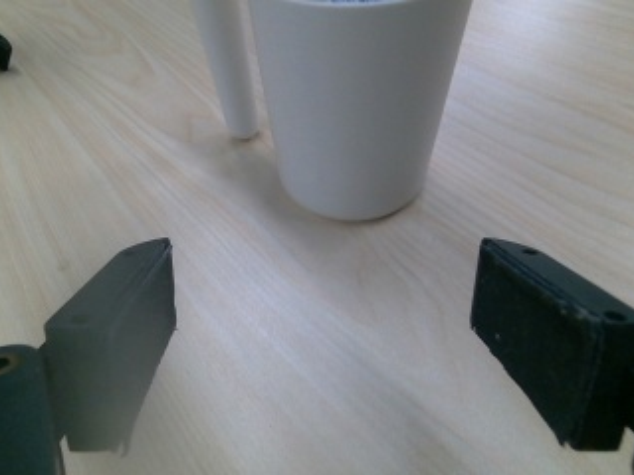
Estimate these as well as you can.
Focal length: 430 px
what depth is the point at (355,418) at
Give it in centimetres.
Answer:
14.2
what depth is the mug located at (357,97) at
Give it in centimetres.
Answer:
14.1
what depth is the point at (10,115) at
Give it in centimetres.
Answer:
26.9
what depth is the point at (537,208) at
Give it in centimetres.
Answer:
19.7
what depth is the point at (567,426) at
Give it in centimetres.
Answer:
7.3
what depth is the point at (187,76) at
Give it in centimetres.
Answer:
28.3
